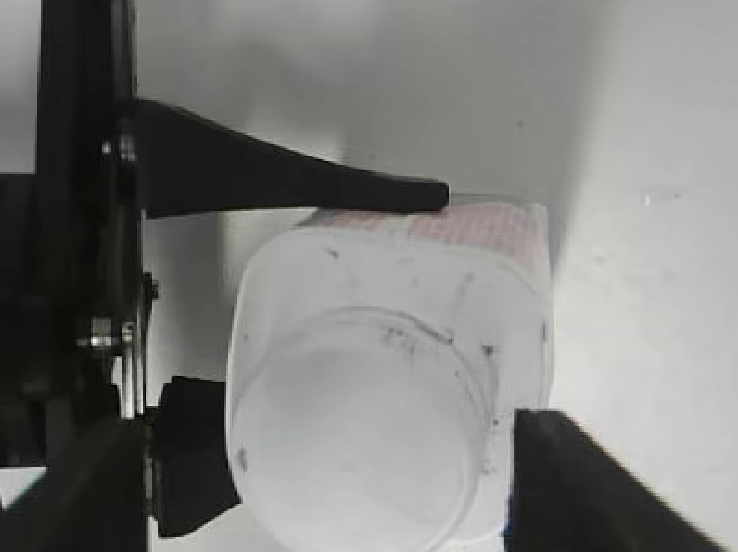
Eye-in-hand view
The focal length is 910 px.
Projected onto the approach axis, the distance from the fingertips to the cap near (356, 441) comes to 0.019 m.
Projected onto the approach axis, the distance from the fingertips to the bottle near (457, 258) comes to 0.051 m.
Measured in the wrist cam image, the bottle near (457, 258)'s vertical distance from the end effector's aim line is 0.011 m up.
